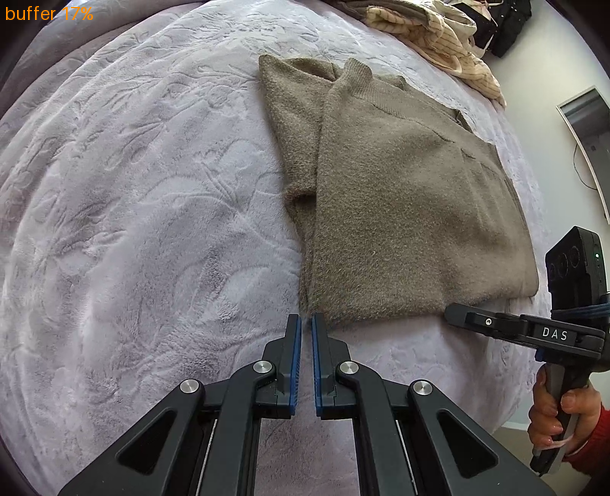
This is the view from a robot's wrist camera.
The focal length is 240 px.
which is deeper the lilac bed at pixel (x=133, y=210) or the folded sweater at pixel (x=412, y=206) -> folded sweater
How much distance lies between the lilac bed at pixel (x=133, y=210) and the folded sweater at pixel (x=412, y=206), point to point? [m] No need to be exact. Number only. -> 0.19
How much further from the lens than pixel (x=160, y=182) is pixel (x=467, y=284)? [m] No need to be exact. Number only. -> 0.05
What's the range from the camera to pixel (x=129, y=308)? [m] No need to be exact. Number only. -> 0.10
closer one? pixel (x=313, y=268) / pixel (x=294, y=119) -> pixel (x=313, y=268)
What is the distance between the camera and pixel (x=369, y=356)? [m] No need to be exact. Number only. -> 0.14
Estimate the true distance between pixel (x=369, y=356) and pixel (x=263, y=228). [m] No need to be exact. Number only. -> 0.10
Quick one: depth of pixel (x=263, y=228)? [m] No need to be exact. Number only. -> 0.14
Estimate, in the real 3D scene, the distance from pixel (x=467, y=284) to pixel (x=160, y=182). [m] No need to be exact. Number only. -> 0.25
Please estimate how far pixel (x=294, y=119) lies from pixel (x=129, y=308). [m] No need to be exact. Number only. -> 0.17
